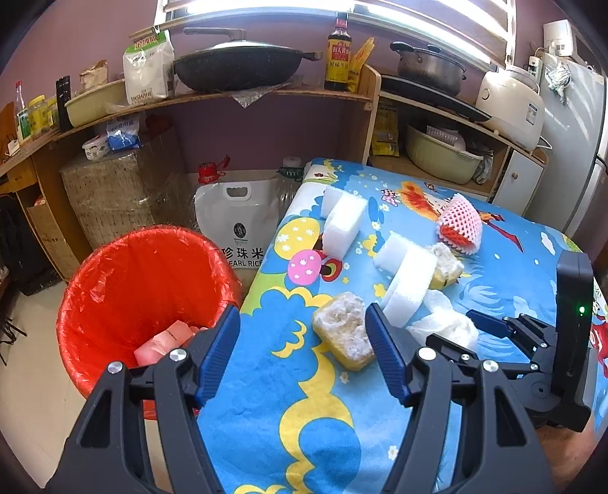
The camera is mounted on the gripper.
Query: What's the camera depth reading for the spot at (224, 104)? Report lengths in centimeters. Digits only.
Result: 66.0
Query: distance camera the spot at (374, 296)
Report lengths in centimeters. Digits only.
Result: 24.7
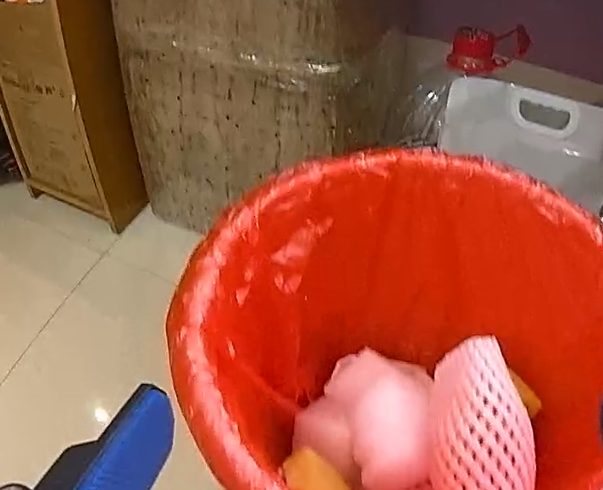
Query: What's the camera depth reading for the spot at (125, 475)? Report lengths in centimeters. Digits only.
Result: 9.2
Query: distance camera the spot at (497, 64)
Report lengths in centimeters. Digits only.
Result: 71.1
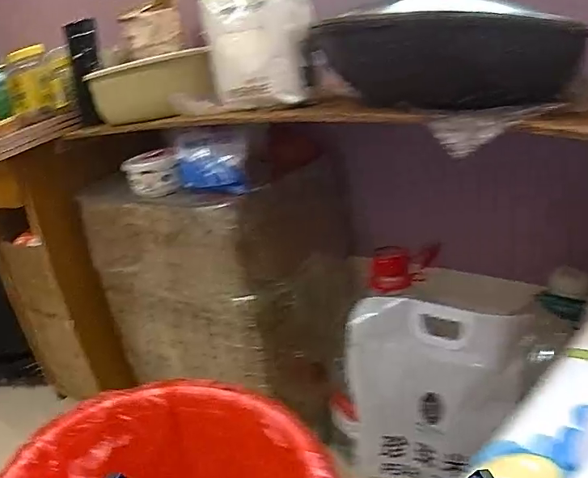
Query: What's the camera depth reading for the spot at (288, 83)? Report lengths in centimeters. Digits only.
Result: 59.8
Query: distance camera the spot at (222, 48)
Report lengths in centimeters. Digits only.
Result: 62.8
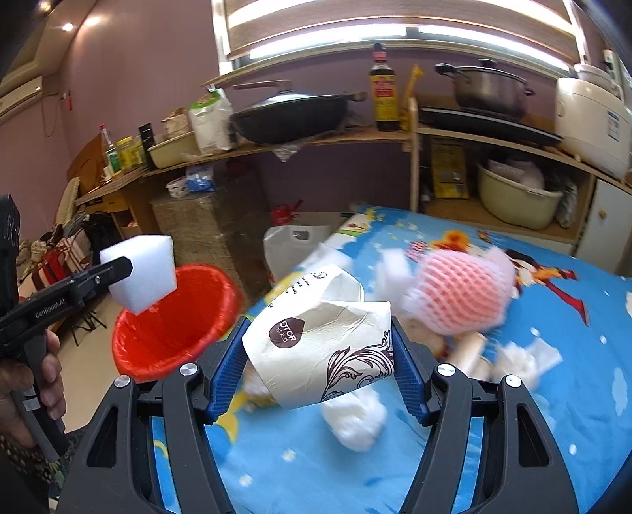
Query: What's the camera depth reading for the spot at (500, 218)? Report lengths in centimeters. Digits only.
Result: 47.6
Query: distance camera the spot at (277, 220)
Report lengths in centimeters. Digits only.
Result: 86.0
